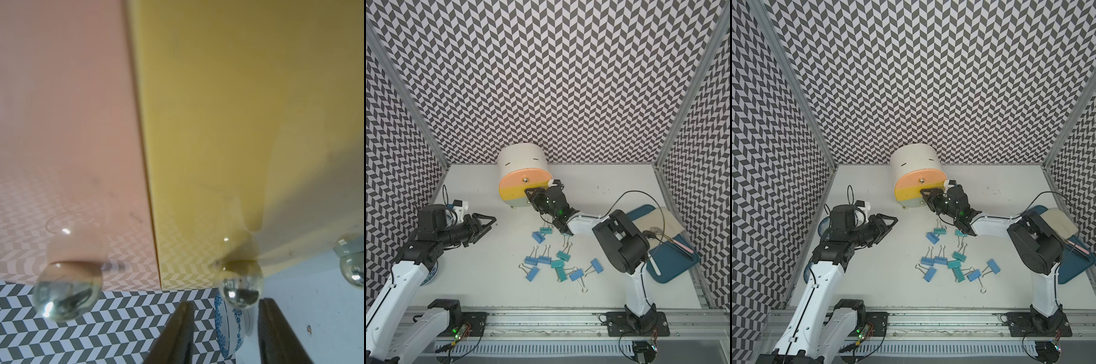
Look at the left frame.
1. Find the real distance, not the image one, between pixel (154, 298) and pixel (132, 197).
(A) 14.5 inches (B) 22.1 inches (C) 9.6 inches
(B) 22.1 inches
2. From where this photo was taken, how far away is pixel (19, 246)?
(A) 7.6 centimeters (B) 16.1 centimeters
(A) 7.6 centimeters
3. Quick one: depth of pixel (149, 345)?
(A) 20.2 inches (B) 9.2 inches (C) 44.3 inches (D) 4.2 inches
(A) 20.2 inches
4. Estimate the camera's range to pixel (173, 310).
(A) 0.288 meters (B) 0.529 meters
(B) 0.529 meters
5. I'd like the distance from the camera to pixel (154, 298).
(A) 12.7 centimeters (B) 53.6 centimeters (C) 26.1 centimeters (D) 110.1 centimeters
(B) 53.6 centimeters
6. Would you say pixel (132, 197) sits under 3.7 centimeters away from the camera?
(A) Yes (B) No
(B) No
